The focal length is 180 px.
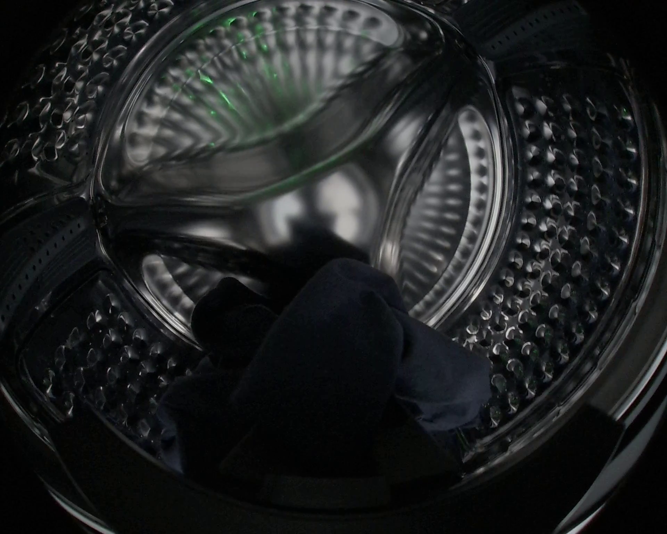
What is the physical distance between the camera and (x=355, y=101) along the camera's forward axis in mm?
93

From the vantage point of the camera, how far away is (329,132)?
0.10 m

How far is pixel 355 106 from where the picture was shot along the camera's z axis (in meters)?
0.10

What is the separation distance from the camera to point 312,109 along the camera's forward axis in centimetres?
9.2

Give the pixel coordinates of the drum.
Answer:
[326,363]

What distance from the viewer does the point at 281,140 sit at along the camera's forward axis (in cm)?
10.0
